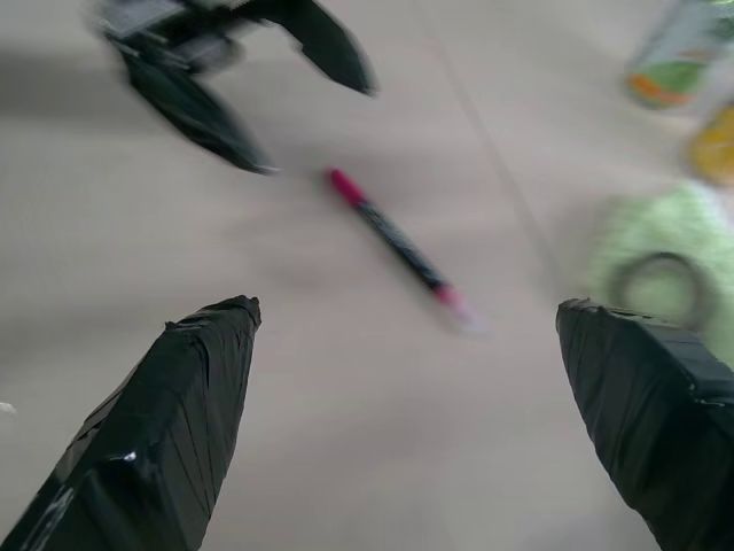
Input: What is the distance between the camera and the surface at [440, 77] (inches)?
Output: 14.9 in
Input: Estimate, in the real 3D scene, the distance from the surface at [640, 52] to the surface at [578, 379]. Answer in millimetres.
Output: 417 mm
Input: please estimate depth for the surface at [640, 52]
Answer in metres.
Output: 0.388 m
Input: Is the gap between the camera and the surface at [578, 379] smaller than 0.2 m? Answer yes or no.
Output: yes
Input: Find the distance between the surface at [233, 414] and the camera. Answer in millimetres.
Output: 86 mm
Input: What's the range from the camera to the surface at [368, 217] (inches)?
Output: 11.2 in
